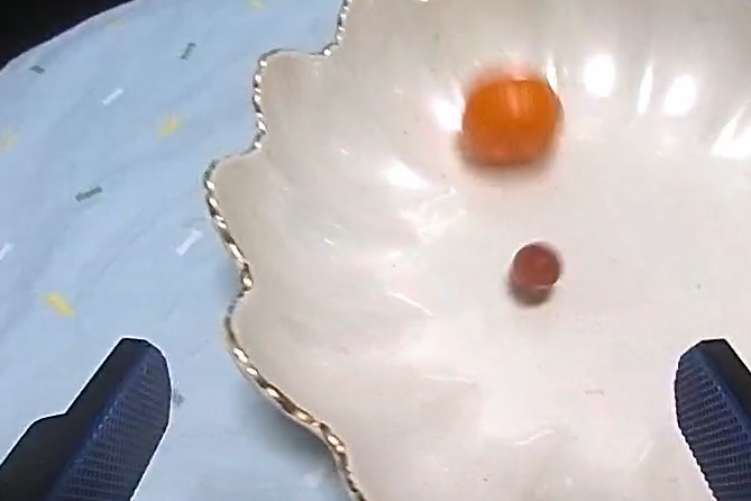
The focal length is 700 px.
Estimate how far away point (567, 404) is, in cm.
22.5
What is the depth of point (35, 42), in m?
0.552
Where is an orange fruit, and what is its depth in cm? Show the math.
Pixel: (514, 110)
Edge pixels: (463, 120), (561, 120)
Apparent span = 561 - 463 = 98 px
Physical span ≈ 4.3 cm
Distance = focal length * physical span / apparent span = 700 * 4.3 / 98 = 30.7 cm
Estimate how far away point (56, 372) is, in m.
0.237
